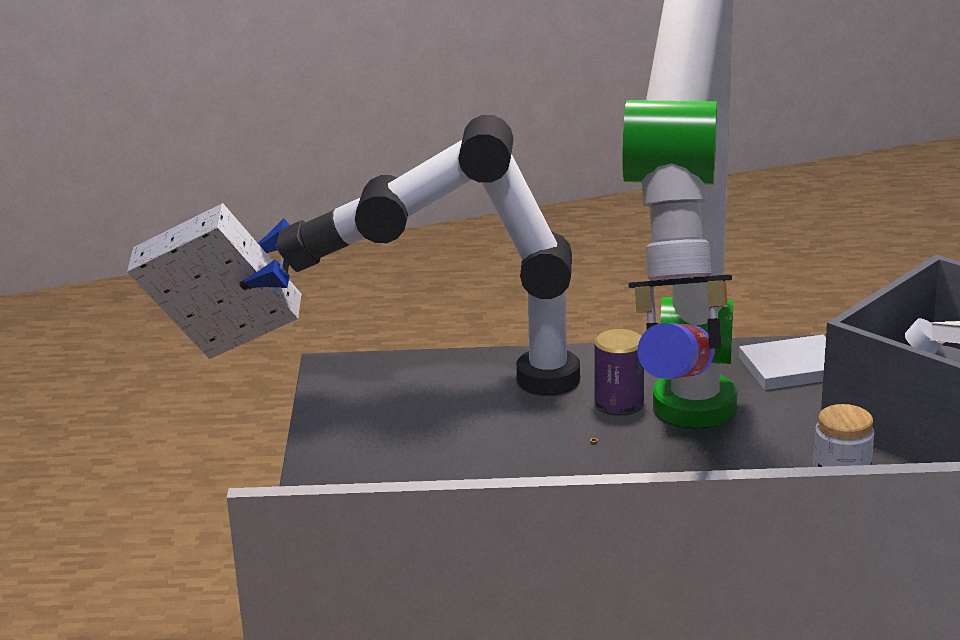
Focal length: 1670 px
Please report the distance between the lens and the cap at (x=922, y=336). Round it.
2.4 m
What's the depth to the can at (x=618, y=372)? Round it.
2.5 m
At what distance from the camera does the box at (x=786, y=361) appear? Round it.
2.6 m
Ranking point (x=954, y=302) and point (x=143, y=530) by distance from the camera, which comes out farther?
point (x=143, y=530)
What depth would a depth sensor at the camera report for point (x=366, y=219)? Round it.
2.4 m
